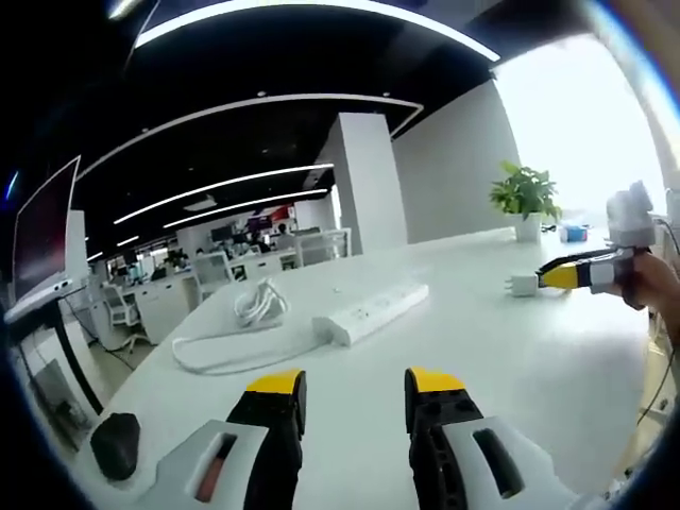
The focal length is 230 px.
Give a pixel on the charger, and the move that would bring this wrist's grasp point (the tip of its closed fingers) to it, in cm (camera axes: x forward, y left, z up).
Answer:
(521,285), offset (17.5, -29.5, 1.5)

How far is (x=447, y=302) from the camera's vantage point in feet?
1.182

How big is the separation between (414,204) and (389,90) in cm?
193.4

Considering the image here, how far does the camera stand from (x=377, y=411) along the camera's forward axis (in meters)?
0.157

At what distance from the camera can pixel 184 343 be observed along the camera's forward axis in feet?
1.069

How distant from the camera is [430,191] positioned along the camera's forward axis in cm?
315.8

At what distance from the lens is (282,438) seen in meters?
0.055

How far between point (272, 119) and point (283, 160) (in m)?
1.613

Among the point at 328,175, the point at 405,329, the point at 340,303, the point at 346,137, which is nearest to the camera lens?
the point at 405,329

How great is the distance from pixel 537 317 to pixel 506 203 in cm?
86.0

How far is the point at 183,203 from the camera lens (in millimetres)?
4227

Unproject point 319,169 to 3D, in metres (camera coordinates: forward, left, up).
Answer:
(5.024, 0.720, 2.286)

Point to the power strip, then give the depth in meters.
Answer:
(371, 312), 0.320 meters

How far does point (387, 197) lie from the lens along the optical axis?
2.965 m

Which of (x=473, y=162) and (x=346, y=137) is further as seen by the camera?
(x=346, y=137)

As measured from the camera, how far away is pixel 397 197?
3.026 m

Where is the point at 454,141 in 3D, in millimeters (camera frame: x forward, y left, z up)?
(2443, -1407, 1646)

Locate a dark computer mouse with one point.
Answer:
(115,444)

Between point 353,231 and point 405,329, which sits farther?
point 353,231

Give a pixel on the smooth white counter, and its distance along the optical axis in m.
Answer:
[511, 361], 0.168 m

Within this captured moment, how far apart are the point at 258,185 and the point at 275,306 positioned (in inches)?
202.11

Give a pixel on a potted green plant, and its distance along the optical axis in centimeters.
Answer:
(526,200), 70.2 centimeters
